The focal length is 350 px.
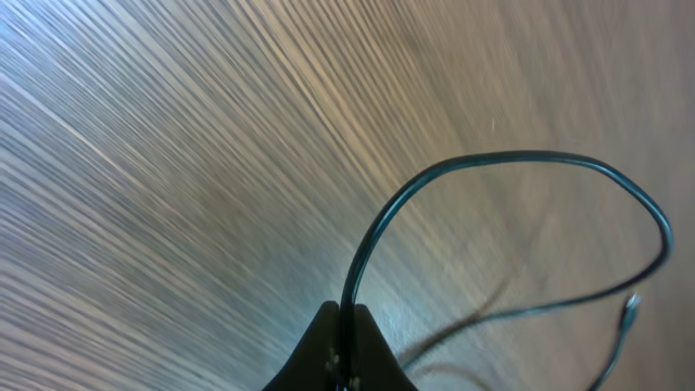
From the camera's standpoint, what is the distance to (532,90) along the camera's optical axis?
17.8 centimetres

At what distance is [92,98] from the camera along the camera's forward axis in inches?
3.61

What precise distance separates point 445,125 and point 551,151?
0.266 feet

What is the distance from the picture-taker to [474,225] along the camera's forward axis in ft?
0.567

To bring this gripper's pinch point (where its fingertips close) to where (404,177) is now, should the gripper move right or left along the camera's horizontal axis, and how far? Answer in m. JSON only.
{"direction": "right", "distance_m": 0.024}

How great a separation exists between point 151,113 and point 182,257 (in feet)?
0.145

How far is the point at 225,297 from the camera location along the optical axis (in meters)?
0.118

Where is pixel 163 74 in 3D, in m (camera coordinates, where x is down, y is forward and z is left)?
(-0.035, 0.099, 0.052)

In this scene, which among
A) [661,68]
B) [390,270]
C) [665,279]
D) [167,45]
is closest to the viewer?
[167,45]

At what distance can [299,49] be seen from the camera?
116mm

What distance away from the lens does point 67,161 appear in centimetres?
9.2

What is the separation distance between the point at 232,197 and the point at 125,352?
0.057 meters

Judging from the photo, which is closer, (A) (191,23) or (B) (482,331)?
(A) (191,23)

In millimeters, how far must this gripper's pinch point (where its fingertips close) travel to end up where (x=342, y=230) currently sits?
46

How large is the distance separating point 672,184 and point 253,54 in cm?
34.1

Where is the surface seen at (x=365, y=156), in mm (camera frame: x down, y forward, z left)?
(-15, 136, -7)

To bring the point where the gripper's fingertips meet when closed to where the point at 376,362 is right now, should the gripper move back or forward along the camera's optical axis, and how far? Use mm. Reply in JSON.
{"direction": "back", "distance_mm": 33}

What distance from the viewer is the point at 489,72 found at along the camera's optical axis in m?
0.160

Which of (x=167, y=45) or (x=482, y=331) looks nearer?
(x=167, y=45)

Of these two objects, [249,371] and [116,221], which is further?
[249,371]

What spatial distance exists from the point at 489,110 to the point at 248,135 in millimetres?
113

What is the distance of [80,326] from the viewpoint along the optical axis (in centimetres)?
9.9

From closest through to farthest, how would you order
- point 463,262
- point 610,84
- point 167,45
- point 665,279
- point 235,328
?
point 167,45, point 235,328, point 463,262, point 610,84, point 665,279

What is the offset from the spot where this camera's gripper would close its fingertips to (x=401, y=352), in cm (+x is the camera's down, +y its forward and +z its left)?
(3.9, 6.8, -2.6)

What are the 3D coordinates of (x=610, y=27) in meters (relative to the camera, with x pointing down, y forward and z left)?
(-0.098, 0.202, -0.152)

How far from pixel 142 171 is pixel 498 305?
0.183 m

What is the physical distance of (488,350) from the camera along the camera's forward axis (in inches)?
7.73
